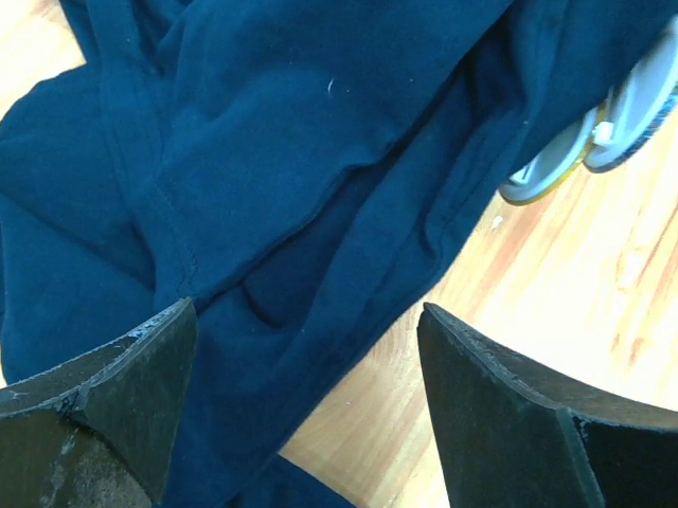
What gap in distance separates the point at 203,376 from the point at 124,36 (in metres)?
0.177

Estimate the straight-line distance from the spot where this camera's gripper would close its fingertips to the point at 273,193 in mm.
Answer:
44

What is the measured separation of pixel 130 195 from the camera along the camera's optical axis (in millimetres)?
197

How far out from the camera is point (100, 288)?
17.4 cm

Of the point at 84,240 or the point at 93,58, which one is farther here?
the point at 93,58

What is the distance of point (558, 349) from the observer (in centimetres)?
20.6

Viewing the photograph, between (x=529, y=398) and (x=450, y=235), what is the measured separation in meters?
0.073

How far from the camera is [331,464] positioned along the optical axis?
185mm

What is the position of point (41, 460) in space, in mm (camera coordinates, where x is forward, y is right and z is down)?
(60, -41, 28)

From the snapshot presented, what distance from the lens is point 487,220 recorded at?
22.8 cm

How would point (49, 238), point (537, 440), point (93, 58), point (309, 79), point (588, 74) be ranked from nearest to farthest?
1. point (537, 440)
2. point (588, 74)
3. point (309, 79)
4. point (49, 238)
5. point (93, 58)

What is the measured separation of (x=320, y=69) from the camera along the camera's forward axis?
6.16 inches

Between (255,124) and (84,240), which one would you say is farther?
(84,240)

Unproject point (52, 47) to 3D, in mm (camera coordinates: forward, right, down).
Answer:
(263, -172, -124)

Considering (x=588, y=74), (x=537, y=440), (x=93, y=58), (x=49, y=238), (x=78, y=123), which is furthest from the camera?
(x=93, y=58)

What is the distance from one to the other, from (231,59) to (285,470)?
0.520 feet

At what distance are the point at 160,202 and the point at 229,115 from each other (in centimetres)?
4.5

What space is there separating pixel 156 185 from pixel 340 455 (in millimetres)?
135

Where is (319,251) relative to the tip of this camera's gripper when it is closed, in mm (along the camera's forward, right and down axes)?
(13, 3, -20)

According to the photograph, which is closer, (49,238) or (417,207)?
(417,207)

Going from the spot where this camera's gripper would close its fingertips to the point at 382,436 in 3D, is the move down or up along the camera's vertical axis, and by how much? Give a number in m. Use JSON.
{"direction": "down", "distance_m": 0.057}

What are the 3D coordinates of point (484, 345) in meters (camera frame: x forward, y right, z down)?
(0.108, 0.034, 0.021)

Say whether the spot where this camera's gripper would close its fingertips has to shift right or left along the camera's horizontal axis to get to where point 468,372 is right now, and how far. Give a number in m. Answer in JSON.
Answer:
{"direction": "right", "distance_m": 0.040}

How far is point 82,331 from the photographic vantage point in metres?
0.170

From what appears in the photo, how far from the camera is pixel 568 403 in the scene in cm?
7.6

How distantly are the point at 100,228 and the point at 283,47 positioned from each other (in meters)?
0.110

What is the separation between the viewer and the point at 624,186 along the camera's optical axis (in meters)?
0.237
